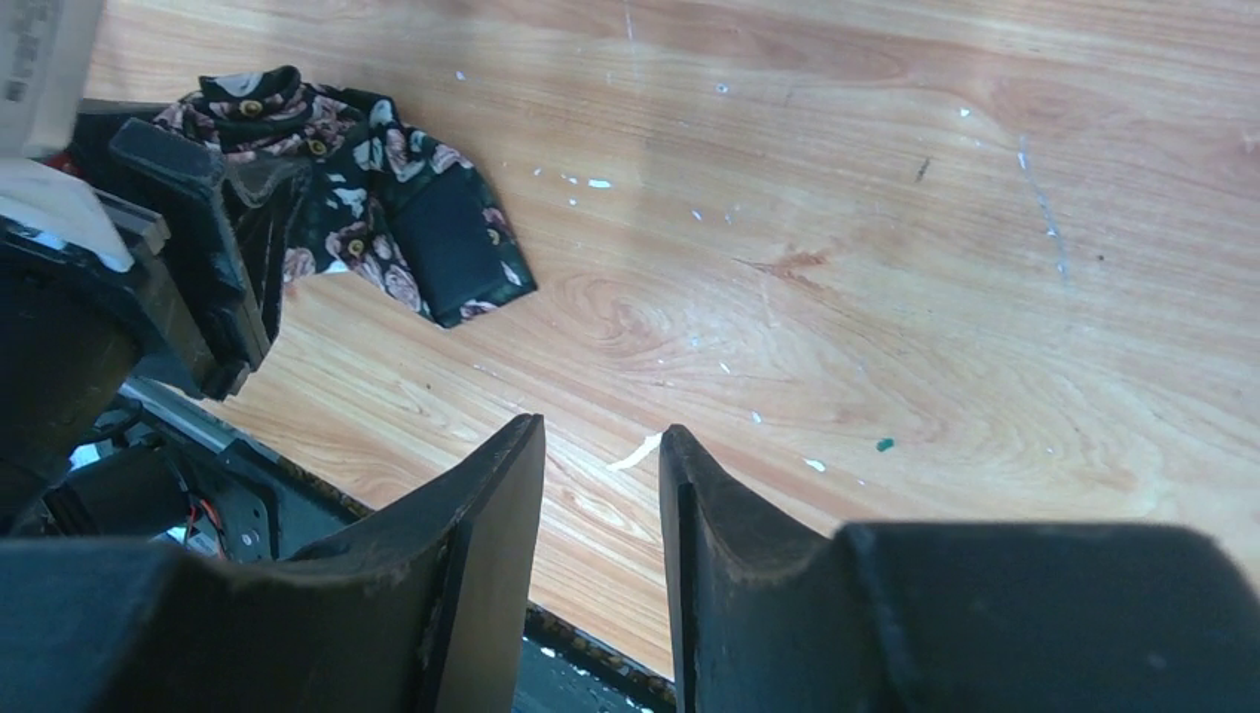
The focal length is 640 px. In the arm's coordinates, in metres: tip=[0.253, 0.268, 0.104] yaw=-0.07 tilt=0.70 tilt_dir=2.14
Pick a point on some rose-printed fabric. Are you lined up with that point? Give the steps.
Rose-printed fabric: at (260, 115)
Going straight down, the gripper lands at: (725, 329)
Error right in the picture ≈ -0.162 m
Error up in the picture ≈ 0.074 m
Picture right, in the arm's axes = (cos(yaw), sin(yaw)) = (cos(-0.07), sin(-0.07)) = (0.998, -0.070)
Picture up, in the arm's axes = (-sin(yaw), cos(yaw)) = (0.070, 0.998)
Move = error right * picture right + error up * picture up = -0.162 * (0.998, -0.070) + 0.074 * (0.070, 0.998) = (-0.156, 0.085) m
New position = tip + move = (0.253, 0.268) + (-0.156, 0.085) = (0.097, 0.353) m
Distance to move = sqrt((-0.156)^2 + 0.085^2) = 0.178 m
Lined up (within 0.02 m)? 0.178 >= 0.02, so no
